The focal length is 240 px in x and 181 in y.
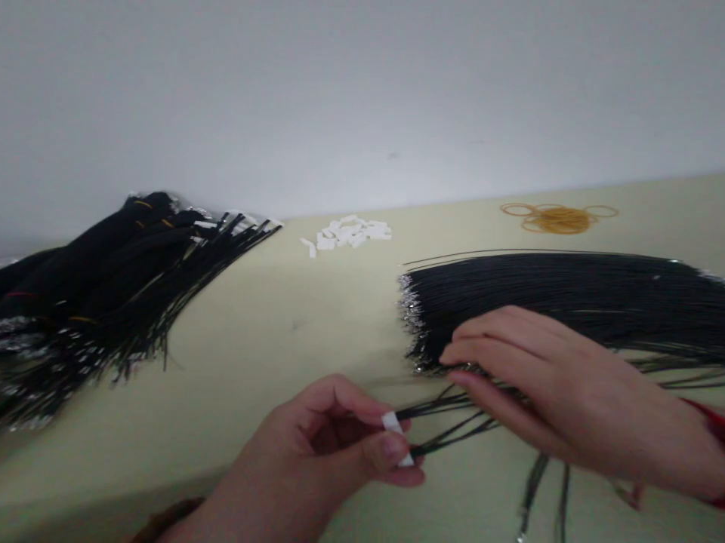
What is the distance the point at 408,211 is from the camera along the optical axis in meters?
0.43

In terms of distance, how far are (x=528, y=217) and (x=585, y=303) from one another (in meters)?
0.21

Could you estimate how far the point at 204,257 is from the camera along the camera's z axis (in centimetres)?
37.2

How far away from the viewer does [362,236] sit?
37.5 centimetres

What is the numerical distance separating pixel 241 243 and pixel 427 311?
1.084ft

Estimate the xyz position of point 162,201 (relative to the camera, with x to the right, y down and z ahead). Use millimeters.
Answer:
(-326, -152, 405)

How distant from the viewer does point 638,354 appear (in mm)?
185

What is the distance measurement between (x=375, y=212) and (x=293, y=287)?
244 mm

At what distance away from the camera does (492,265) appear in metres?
0.29

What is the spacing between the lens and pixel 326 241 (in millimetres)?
375

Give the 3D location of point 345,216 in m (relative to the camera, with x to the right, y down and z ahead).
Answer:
(-0.031, -0.133, 0.439)

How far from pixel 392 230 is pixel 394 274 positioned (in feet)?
0.40

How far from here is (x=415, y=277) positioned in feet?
0.95

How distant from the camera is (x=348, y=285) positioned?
296 mm

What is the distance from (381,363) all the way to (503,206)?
400mm

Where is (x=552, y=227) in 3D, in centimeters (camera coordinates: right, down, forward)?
(27.4, -8.6, 34.0)

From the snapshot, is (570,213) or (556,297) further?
(570,213)

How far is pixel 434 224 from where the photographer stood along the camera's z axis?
0.38m

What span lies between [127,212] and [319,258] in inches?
12.89
